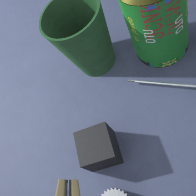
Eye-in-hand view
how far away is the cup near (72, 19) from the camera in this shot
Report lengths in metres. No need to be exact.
About 0.31 meters.
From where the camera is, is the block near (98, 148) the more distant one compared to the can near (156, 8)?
Yes.
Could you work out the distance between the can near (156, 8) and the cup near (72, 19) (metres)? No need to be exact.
About 0.13 meters.
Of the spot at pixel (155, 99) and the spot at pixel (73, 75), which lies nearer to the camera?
The spot at pixel (155, 99).
